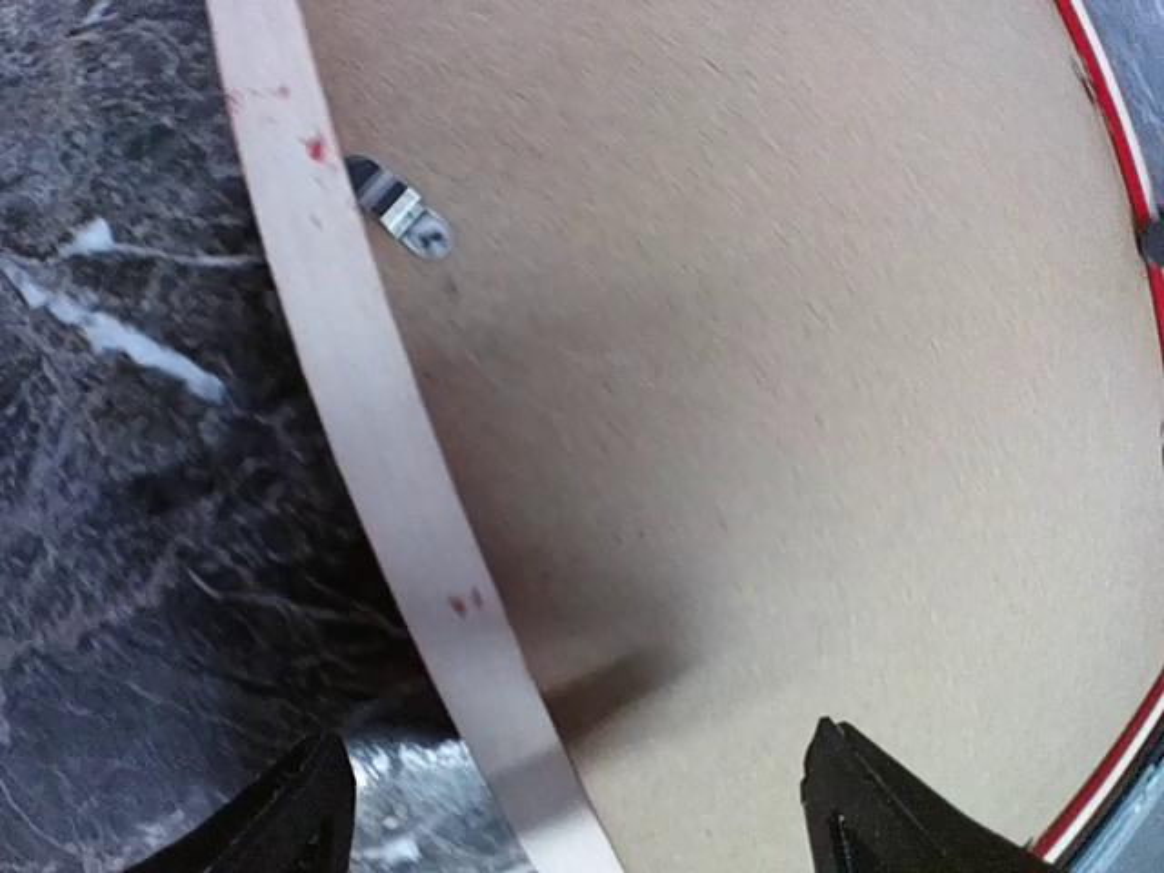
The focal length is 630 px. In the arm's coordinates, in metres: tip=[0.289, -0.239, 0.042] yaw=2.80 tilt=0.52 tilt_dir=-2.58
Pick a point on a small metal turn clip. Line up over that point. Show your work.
Small metal turn clip: at (386, 195)
Going straight down, the gripper lands at: (561, 742)
Offset right in the image ≈ -0.027 m
Offset up in the image ≈ 0.098 m
Image right, in the arm's axes = (cos(yaw), sin(yaw)) = (cos(2.80), sin(2.80)) = (-0.942, 0.335)
Image up, in the arm's axes = (-sin(yaw), cos(yaw)) = (-0.335, -0.942)
Move = offset right × image right + offset up × image up = -0.027 × (-0.942, 0.335) + 0.098 × (-0.335, -0.942) = (-0.007, -0.101) m
New position = tip + move = (0.289, -0.239) + (-0.007, -0.101) = (0.282, -0.340) m
Distance to move = √((-0.007)² + (-0.101)²) = 0.101 m
Lined up before moving (within 0.02 m)? 0.101 ≥ 0.02, so no
